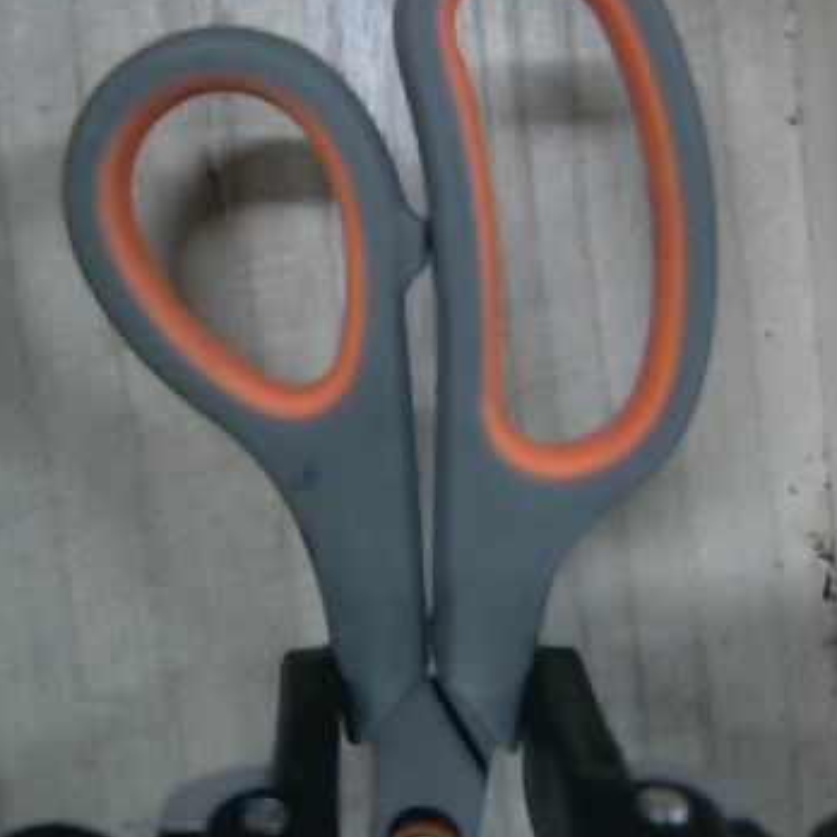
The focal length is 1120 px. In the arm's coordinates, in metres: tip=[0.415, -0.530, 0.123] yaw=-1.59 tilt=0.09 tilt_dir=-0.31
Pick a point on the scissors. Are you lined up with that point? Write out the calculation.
Scissors: pixel (434, 677)
Spot straight below the gripper: (428, 720)
Gap right in the image ≈ 0.000 m
Gap up in the image ≈ 0.011 m
Image right, in the arm's axes = (cos(yaw), sin(yaw)) = (cos(-1.59), sin(-1.59)) = (-0.019, -1.000)
Image up, in the arm's axes = (-sin(yaw), cos(yaw)) = (1.000, -0.019)
Move = gap right × image right + gap up × image up = 0.000 × (-0.019, -1.000) + 0.011 × (1.000, -0.019) = (0.011, 0.000) m
Goal = tip + move = (0.415, -0.530) + (0.011, 0.000) = (0.426, -0.530) m
Distance to move = √(0.011² + 0.000²) = 0.011 m
Lined up (within 0.02 m)? 0.011 < 0.02, so yes
